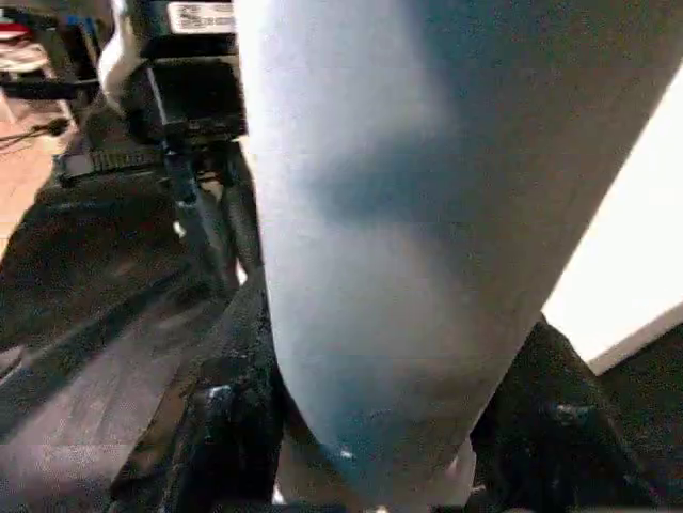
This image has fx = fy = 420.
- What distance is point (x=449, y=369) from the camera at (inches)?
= 2.3
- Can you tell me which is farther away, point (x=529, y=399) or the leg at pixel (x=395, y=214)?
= point (x=529, y=399)
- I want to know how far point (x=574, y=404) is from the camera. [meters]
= 0.065
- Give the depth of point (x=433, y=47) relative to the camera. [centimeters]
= 3.4
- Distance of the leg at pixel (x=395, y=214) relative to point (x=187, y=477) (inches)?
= 1.8
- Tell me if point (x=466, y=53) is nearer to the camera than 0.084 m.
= yes
